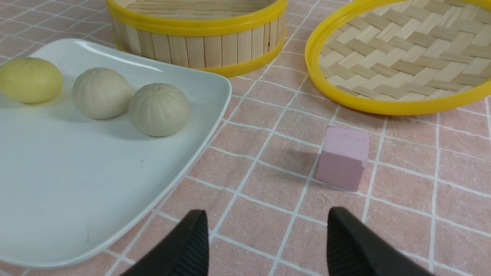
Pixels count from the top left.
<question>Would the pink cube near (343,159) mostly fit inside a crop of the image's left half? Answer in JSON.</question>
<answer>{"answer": "no"}</answer>
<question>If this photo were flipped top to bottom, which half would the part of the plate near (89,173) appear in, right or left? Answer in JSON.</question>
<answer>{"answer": "left"}</answer>
